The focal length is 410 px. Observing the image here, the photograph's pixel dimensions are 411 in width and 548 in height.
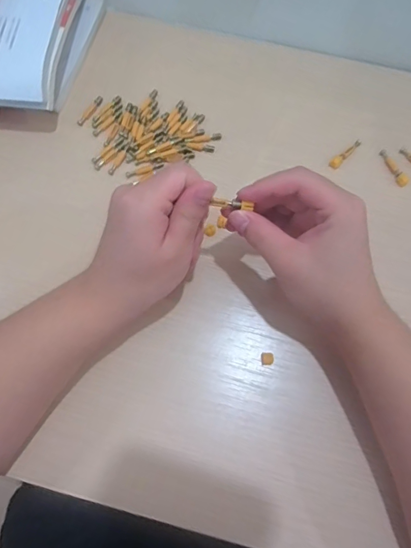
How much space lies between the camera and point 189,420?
34.8 centimetres

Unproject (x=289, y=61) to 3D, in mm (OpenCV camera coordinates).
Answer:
(95, -240, 454)

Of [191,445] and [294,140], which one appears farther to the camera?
[294,140]

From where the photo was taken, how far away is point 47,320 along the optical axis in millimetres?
303

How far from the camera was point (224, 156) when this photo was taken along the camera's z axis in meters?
0.42

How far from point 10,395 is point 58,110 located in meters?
0.30

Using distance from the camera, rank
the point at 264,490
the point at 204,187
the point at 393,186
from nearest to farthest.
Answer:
the point at 204,187, the point at 264,490, the point at 393,186

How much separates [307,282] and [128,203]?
137 millimetres

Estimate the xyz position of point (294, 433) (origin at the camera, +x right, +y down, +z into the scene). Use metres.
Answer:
(0.075, 0.134, 0.342)

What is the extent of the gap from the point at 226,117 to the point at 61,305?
268 mm

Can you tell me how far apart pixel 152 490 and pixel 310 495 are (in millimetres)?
126

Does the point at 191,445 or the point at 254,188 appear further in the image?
the point at 191,445

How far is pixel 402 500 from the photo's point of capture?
299mm

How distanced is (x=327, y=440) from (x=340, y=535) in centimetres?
6.8

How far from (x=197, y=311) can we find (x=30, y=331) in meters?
0.14

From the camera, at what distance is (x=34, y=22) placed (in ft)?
1.30

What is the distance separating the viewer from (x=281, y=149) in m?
0.43

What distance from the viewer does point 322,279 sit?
283 mm

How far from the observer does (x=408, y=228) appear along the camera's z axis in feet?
1.31

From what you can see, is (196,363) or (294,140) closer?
(196,363)

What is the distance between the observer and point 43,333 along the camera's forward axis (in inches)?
11.80

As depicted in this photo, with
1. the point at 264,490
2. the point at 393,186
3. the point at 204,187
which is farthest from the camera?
the point at 393,186

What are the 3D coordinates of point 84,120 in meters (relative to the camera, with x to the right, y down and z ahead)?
(-0.131, -0.166, 0.439)
